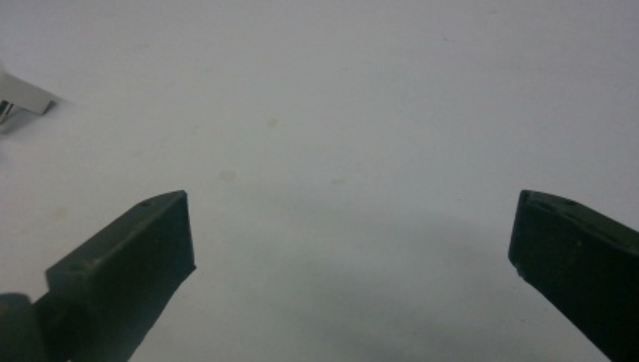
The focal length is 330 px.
[INFO] pixel x=116, y=44 depth (from camera): 11.4 inches
[INFO] true distance pixel x=434, y=234 to pixel x=151, y=309: 4.4 inches
[INFO] pixel x=71, y=97 distance from viewpoint: 9.5 inches
